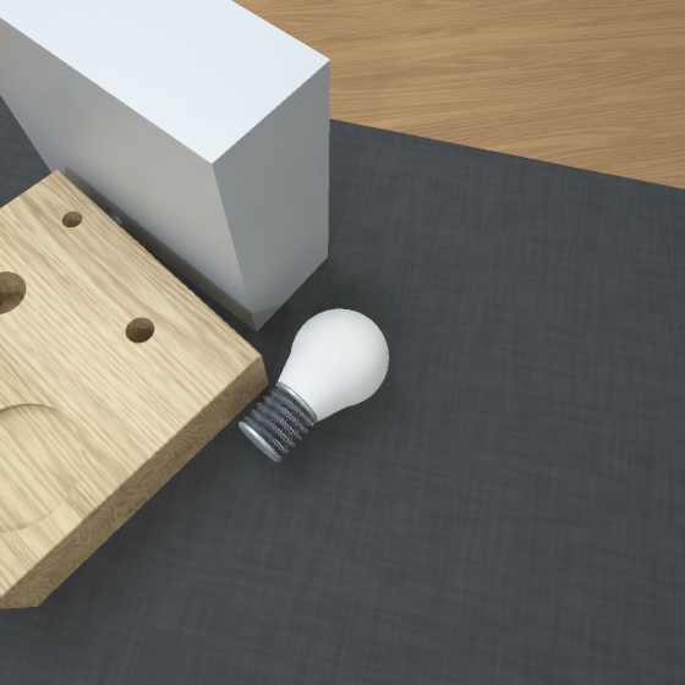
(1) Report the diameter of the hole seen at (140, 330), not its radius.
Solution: 1.3 cm
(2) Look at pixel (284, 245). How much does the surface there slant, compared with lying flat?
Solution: 90°
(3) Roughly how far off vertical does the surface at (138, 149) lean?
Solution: 0°
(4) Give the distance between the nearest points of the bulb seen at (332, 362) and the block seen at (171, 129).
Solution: 2.5 cm
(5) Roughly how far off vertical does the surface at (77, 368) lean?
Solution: 90°
